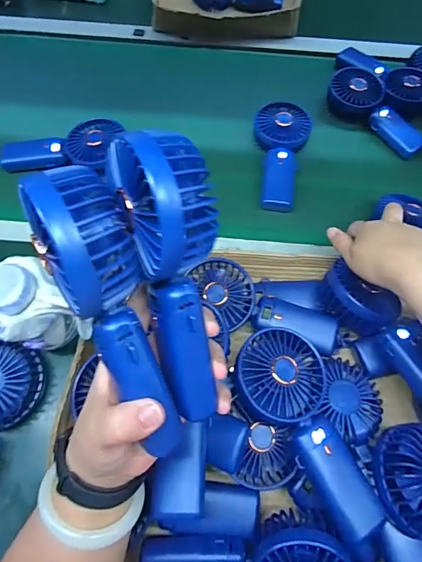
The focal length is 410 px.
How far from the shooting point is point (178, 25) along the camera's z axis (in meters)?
0.684

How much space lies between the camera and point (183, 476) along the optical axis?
0.376 metres

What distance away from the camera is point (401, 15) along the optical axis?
0.762 m

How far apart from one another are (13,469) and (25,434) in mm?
32

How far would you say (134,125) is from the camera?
0.904 metres

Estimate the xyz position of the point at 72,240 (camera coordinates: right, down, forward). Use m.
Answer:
(-0.069, -0.022, 0.204)

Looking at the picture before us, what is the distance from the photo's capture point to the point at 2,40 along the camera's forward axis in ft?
2.650

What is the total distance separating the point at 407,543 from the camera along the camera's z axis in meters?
0.391

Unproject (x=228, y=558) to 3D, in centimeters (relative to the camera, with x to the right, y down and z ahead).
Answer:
(1.6, 22.8, 39.1)

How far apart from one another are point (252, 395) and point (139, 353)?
0.563ft

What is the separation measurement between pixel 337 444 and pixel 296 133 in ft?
1.339

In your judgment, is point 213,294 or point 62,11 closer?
point 213,294

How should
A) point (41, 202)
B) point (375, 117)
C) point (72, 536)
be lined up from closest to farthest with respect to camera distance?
point (41, 202) → point (72, 536) → point (375, 117)

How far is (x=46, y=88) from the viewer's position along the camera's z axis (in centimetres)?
87.8

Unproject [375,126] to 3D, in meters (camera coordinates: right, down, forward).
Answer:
(0.261, -0.248, 0.604)

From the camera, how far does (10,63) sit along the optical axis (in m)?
0.839

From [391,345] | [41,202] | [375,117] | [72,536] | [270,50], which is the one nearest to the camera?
[41,202]

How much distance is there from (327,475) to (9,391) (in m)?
0.319

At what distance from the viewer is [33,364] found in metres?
0.475

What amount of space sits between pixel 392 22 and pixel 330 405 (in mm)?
808

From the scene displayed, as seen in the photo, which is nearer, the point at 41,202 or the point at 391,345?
the point at 41,202

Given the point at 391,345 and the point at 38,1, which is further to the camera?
the point at 38,1

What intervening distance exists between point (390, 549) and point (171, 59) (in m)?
0.839
